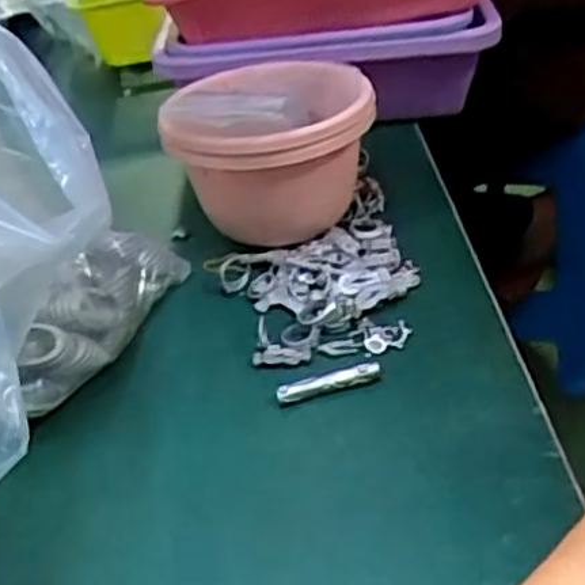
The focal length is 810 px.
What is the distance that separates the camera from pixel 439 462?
423mm

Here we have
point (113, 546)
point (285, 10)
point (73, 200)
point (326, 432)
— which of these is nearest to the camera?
point (73, 200)

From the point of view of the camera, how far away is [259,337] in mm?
511

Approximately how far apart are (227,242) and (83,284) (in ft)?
0.464

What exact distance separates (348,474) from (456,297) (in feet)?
0.520

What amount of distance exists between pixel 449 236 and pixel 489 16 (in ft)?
0.652

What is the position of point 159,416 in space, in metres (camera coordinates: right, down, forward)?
(-0.078, 0.072, 0.478)

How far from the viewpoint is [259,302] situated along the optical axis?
21.36 inches

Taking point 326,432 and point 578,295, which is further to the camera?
point 578,295

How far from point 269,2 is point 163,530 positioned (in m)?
0.407

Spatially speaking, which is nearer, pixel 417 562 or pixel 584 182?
pixel 417 562

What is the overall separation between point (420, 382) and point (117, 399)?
0.593 feet

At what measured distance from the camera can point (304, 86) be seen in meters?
0.601

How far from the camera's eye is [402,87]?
680 mm

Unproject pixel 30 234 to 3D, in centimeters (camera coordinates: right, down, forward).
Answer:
(-11.6, -2.6, 36.1)

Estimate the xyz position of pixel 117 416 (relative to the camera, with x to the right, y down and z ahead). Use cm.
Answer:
(-10.3, 7.2, 48.1)

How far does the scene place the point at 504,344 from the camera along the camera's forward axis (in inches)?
19.25

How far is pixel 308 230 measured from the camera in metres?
0.603

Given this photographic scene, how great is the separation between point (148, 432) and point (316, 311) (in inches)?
5.04

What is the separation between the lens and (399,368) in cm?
48.3

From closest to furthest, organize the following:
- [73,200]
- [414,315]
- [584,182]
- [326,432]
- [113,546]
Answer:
[73,200] < [113,546] < [326,432] < [414,315] < [584,182]

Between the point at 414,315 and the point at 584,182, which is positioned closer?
the point at 414,315

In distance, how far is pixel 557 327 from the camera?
1.368 m
